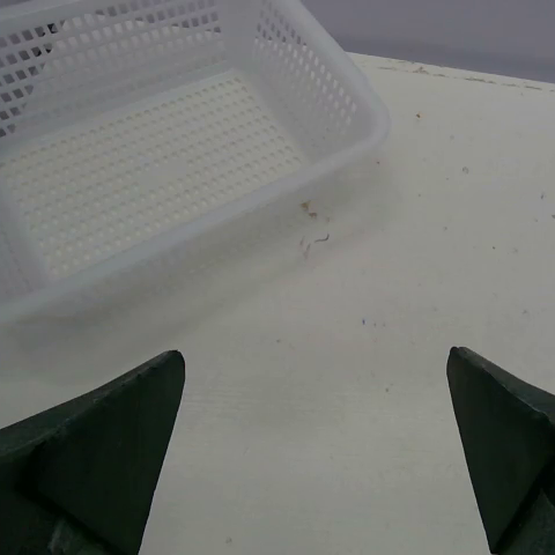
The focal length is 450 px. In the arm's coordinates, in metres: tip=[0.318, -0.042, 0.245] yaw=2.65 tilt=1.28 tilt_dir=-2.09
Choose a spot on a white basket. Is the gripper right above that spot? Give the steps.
White basket: at (130, 124)
Going straight down, the gripper lands at: (295, 436)
Offset right in the image: about -0.182 m
Offset up in the image: about 0.300 m
Image right, in the arm's axes = (cos(yaw), sin(yaw)) = (cos(2.65), sin(2.65)) = (-0.882, 0.472)
Image up, in the arm's axes = (-sin(yaw), cos(yaw)) = (-0.472, -0.882)
Move = offset right * image right + offset up * image up = -0.182 * (-0.882, 0.472) + 0.300 * (-0.472, -0.882) = (0.019, -0.351) m
New position = tip + move = (0.318, -0.042) + (0.019, -0.351) = (0.337, -0.393) m
Length of the move = sqrt(0.019^2 + (-0.351)^2) = 0.352 m
Lined up (within 0.02 m)? 0.352 >= 0.02, so no
